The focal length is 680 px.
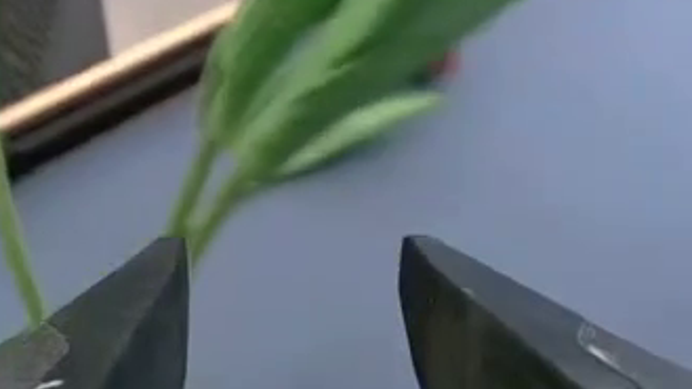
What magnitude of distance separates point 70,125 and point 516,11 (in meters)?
0.290

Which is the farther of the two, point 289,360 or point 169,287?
point 289,360

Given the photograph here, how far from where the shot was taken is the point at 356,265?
33.5 cm

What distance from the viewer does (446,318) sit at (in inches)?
3.56

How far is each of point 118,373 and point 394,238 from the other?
28.8 cm

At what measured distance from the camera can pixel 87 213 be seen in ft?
1.059

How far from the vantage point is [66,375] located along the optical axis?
0.198ft

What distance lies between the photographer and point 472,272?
0.093m

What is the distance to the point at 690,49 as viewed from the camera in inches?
18.12

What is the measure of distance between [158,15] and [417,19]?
5.004ft

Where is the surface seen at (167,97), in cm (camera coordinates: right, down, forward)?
(-10.1, -5.4, 37.0)

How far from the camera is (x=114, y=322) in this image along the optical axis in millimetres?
71

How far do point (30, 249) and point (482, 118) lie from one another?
0.253 m

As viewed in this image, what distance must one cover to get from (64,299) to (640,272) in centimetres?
27.7

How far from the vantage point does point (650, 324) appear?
34.6cm

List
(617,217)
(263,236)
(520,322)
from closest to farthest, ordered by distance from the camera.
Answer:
(520,322) → (263,236) → (617,217)

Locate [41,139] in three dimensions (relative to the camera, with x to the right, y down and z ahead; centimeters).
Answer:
(-15.6, -2.7, 32.7)

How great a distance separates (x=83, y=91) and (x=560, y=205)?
25.9cm

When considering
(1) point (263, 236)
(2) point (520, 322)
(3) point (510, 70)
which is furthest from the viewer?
(3) point (510, 70)

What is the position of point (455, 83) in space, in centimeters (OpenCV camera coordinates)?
(6.2, -6.6, 41.2)

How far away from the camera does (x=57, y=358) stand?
63mm

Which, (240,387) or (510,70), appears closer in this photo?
(240,387)

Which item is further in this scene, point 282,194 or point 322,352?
point 282,194
